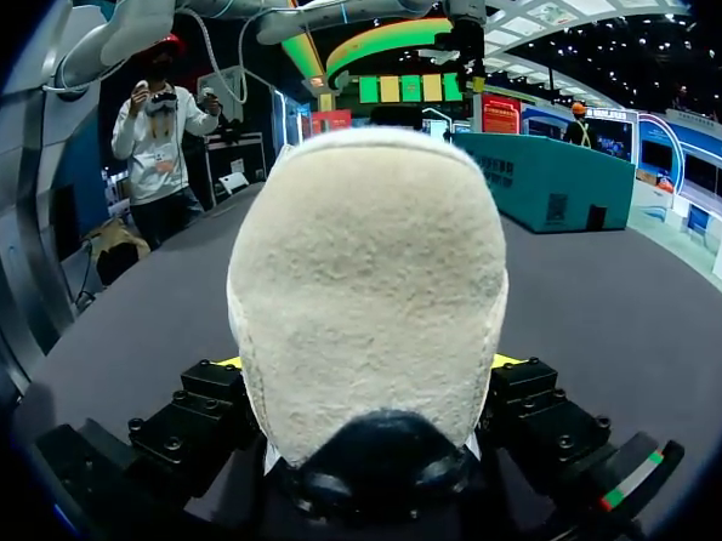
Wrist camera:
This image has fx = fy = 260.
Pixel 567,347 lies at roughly 13.0 centimeters from the camera.
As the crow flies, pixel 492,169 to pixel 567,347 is 37.8 centimeters.
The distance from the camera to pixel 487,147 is 40.5 centimeters.
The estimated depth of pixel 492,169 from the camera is 40.4 centimeters.
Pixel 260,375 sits 5.5 centimeters from the camera.
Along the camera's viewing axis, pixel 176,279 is 24.9 centimeters out.
